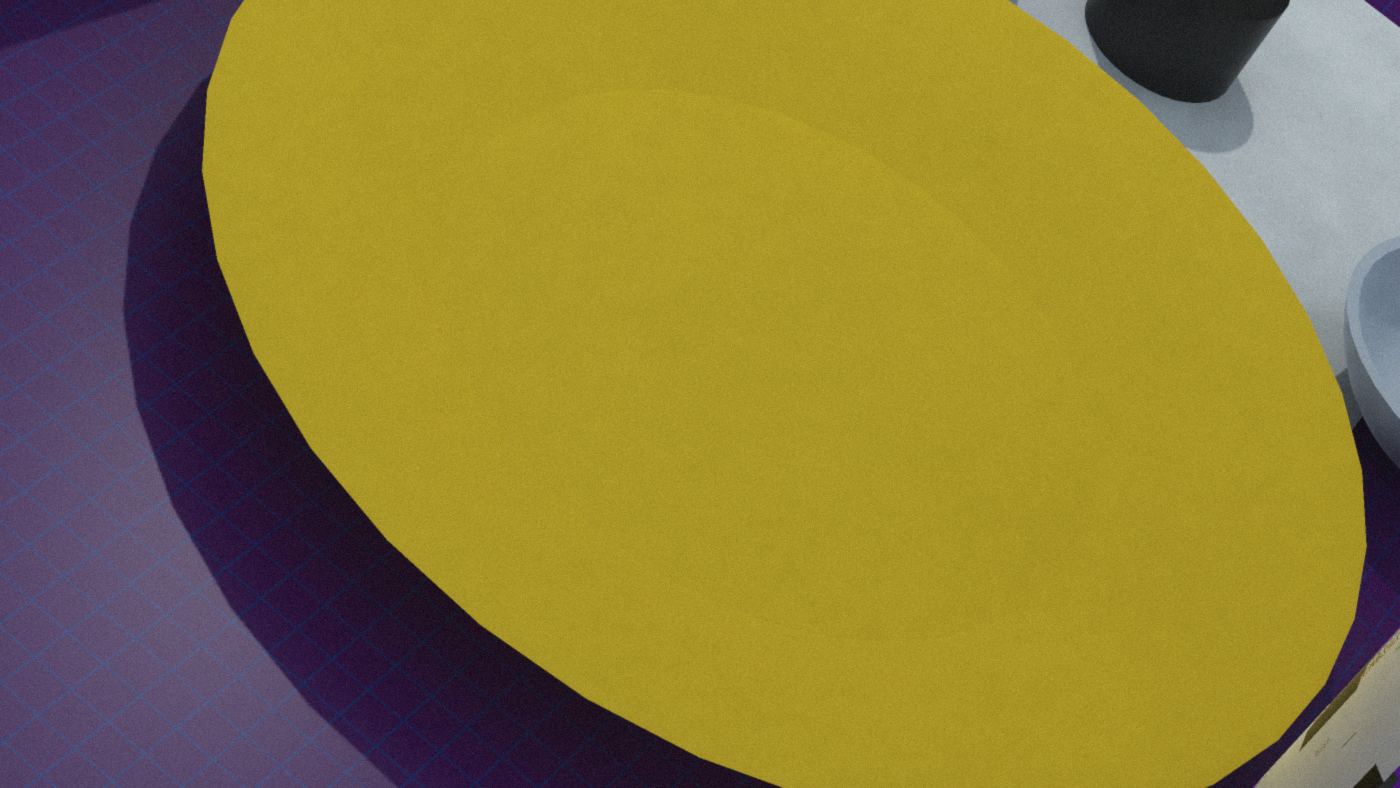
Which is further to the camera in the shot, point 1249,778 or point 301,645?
point 1249,778

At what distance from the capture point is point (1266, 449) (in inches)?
27.78

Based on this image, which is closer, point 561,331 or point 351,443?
point 351,443

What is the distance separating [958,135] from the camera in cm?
74.6

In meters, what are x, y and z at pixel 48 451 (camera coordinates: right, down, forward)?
(-0.117, 0.010, 0.590)

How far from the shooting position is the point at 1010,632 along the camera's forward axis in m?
0.65

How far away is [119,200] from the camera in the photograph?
2.094 feet

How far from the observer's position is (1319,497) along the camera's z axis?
0.70m

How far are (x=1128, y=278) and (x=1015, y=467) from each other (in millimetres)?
69

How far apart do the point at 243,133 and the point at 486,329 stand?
6.1 centimetres

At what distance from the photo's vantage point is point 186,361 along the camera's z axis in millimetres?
618

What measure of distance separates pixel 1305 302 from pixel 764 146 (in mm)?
142

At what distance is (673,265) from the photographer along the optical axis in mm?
685

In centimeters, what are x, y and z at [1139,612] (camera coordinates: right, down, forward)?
(8.9, 4.4, 66.6)

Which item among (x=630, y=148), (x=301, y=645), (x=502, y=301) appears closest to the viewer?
(x=301, y=645)

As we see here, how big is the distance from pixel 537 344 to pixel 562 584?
68mm

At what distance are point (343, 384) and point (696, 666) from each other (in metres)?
0.08

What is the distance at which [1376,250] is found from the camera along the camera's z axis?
0.76 m

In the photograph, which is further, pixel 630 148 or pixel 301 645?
pixel 630 148

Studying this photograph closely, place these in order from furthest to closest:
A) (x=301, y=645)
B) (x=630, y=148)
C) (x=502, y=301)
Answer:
(x=630, y=148), (x=502, y=301), (x=301, y=645)

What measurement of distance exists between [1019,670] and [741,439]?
0.07m

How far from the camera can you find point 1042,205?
2.432 feet

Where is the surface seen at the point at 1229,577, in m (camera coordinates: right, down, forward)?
(0.109, 0.038, 0.677)
